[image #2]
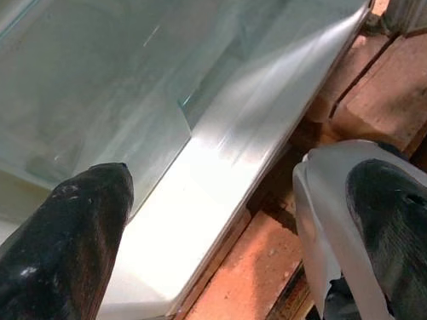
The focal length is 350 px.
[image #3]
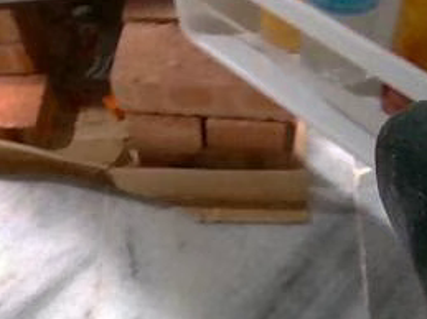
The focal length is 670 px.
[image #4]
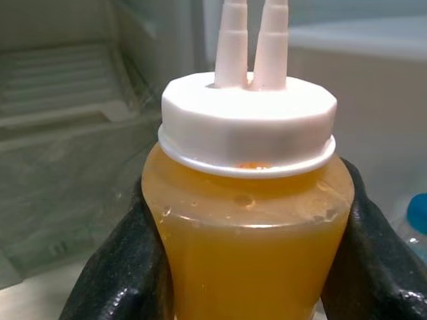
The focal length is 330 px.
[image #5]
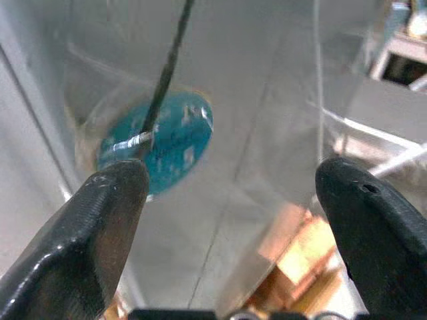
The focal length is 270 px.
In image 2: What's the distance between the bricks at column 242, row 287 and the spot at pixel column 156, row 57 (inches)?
13.4
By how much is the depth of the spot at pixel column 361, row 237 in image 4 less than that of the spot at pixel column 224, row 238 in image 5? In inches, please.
10.0
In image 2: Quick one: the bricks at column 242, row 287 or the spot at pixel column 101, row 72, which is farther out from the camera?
bricks at column 242, row 287
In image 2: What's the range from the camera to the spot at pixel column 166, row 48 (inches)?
11.1
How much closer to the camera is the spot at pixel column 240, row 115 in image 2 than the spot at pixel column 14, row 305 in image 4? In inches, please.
2.6
